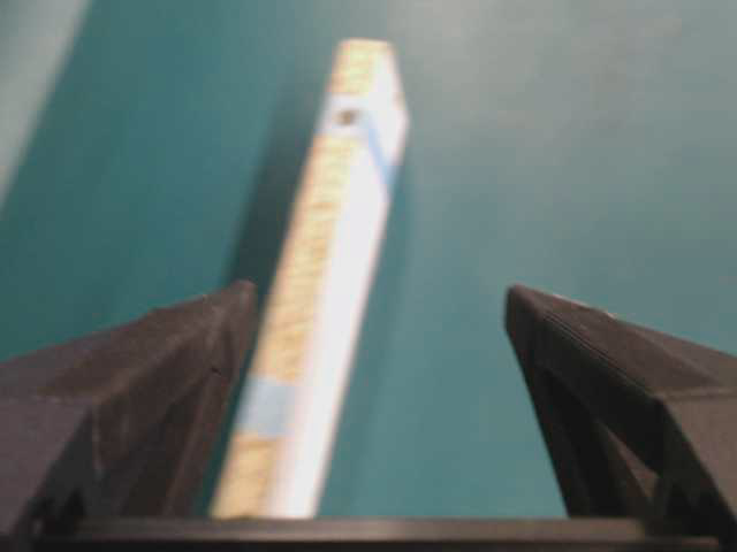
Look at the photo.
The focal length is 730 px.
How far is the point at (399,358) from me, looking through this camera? 29.6 cm
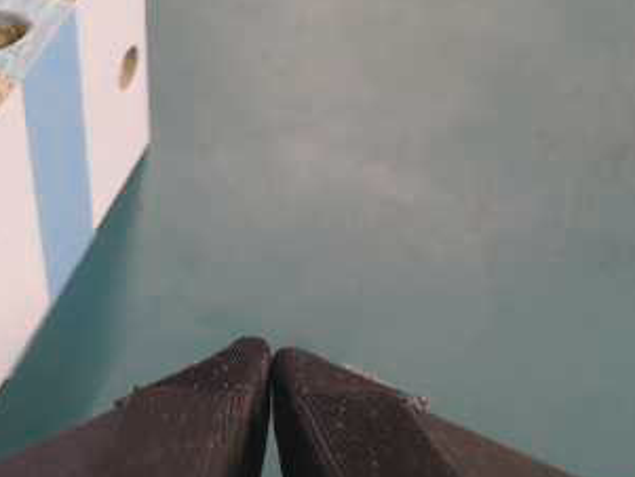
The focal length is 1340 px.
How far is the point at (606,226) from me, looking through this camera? 25.7 cm
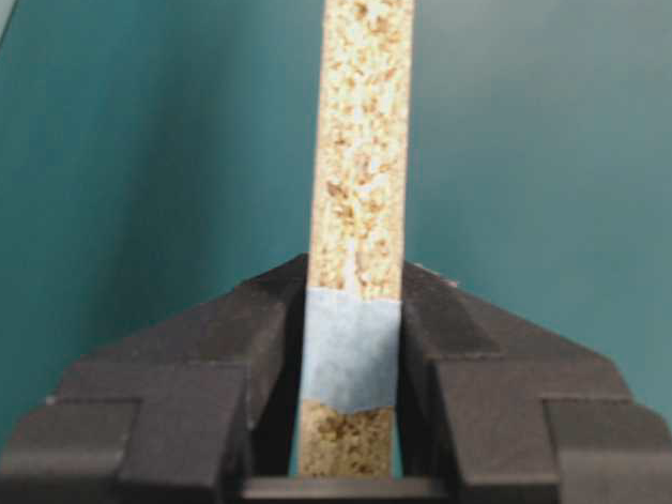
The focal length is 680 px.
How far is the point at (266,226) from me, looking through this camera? 26.1 cm
